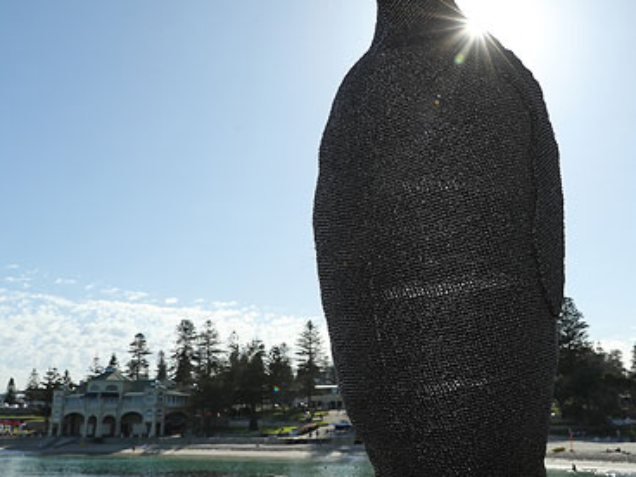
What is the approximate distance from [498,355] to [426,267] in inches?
23.4

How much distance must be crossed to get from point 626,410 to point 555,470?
2821 centimetres

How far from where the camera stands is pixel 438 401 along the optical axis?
11.9 ft

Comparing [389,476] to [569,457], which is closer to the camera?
[389,476]

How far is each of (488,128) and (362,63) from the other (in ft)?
2.91

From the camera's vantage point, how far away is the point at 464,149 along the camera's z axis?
3.69 m

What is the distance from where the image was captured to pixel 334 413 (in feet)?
242

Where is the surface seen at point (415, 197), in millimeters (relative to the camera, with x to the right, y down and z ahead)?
(508, -210, 3640)

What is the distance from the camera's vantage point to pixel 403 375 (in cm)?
367

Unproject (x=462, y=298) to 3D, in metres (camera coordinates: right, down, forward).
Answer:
(0.74, 0.30, 3.58)

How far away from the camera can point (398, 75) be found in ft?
12.8

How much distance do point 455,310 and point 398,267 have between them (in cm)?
36

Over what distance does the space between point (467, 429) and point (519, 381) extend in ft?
1.24

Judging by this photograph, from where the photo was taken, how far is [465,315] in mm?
3582

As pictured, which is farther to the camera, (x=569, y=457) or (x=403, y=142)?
(x=569, y=457)

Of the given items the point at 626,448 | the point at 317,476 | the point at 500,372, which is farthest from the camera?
the point at 626,448

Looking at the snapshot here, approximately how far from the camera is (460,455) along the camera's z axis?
3629mm

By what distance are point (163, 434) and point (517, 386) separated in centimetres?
6707

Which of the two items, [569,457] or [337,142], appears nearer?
[337,142]

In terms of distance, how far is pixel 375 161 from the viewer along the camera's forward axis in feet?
12.3

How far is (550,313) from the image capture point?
3842mm

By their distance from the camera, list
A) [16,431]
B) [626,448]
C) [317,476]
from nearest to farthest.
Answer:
1. [317,476]
2. [626,448]
3. [16,431]

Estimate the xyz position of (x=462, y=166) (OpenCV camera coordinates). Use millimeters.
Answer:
(756, -375, 3666)
